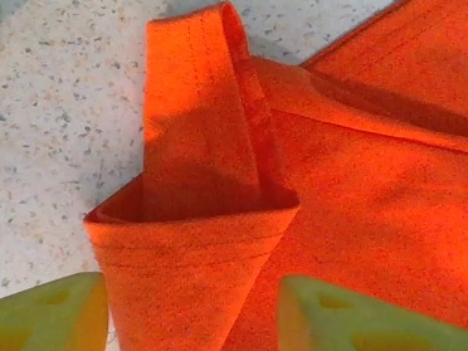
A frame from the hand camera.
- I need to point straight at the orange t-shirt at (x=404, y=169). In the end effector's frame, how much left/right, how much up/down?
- 8.9 cm right and 3.9 cm down
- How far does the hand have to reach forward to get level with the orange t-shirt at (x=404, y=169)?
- 10.8 cm
